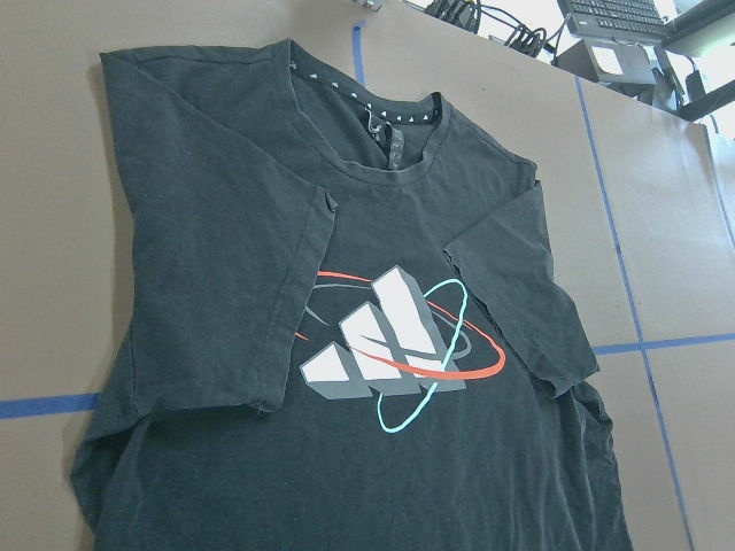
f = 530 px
> what is distance of the point at (418, 145) to the camera
[cm]
around 54.9 cm
> i need the depth for the point at (28, 32)
[cm]
around 35.8 cm
> Can you tell if the point at (554, 506) is more than 30 cm away from the camera?
yes
